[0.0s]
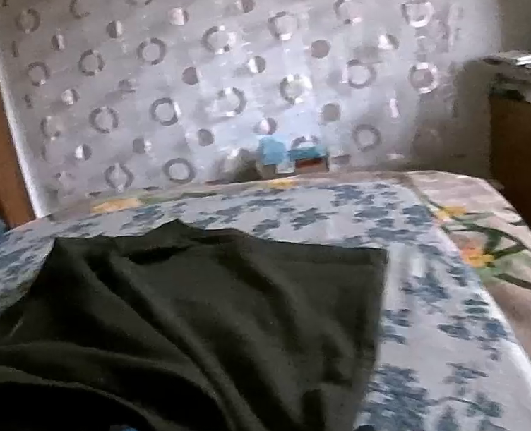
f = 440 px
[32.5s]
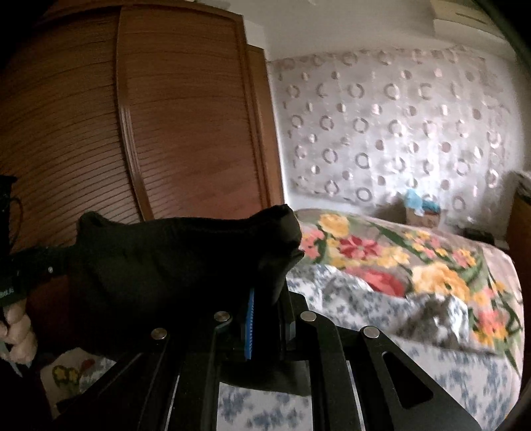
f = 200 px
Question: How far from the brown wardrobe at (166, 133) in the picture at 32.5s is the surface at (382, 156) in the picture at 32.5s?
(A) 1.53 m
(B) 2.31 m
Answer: (A) 1.53 m

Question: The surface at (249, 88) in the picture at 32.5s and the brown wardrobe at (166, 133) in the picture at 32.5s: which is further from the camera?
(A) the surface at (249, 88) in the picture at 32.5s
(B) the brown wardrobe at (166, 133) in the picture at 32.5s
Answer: (A) the surface at (249, 88) in the picture at 32.5s

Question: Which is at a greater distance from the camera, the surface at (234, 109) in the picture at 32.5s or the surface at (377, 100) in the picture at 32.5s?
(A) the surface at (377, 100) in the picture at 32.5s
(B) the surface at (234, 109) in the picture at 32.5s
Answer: (A) the surface at (377, 100) in the picture at 32.5s

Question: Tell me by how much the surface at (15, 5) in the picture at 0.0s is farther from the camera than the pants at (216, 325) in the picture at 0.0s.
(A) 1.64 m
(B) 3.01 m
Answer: (A) 1.64 m

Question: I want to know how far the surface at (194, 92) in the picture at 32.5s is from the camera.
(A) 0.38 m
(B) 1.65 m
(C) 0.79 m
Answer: (C) 0.79 m

